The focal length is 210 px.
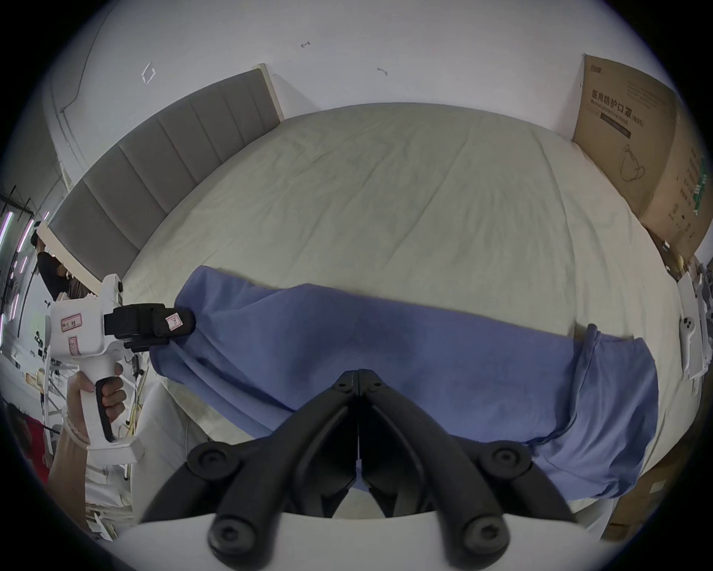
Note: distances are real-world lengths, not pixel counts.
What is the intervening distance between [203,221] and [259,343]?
375 mm

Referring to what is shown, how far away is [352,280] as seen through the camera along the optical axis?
22.2 cm

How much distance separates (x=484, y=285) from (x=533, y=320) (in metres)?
0.07

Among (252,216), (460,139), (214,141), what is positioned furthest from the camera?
(214,141)

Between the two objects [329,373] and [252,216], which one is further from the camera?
[252,216]

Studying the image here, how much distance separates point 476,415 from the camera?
5.13 inches

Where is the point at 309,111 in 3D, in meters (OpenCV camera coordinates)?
(-0.245, -0.911, 0.838)

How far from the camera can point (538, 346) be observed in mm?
142

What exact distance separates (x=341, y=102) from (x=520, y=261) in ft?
3.51

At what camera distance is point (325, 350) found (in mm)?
186

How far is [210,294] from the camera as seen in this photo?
0.24 meters

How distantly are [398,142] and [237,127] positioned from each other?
75.4cm

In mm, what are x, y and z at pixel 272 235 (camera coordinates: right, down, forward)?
(-125, -74, 290)

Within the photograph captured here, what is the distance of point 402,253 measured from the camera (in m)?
0.23

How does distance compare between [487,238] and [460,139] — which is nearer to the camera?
[487,238]

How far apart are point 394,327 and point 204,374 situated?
0.703 feet

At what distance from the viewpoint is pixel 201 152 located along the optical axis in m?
0.55

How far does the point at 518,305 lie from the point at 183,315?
390 mm

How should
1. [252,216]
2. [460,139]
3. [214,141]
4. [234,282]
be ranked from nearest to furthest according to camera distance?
1. [234,282]
2. [252,216]
3. [460,139]
4. [214,141]

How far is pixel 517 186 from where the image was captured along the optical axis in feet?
0.88

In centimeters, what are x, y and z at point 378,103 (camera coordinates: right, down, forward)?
(9.7, -81.4, 71.2)

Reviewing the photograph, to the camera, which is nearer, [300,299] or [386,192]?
[300,299]

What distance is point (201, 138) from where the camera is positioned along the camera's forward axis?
523mm
